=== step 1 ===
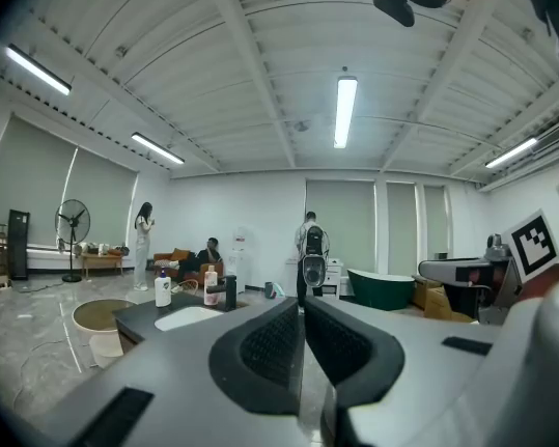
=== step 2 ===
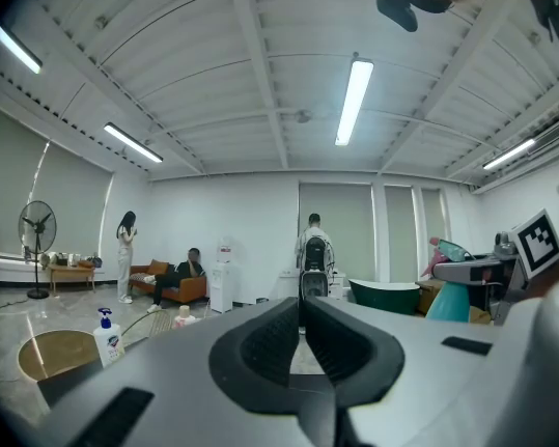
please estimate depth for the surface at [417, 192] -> Around 2.56 m
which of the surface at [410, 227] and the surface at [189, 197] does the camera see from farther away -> The surface at [189, 197]
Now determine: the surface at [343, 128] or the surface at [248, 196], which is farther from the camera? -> The surface at [248, 196]
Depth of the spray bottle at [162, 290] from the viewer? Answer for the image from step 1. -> Around 0.64 m
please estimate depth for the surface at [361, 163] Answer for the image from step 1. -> Around 2.77 m
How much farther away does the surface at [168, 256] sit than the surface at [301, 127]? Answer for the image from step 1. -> Around 1.78 m
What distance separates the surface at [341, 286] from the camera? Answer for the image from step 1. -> Around 2.69 m
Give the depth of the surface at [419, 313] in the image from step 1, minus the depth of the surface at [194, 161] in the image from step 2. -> -1.11 m
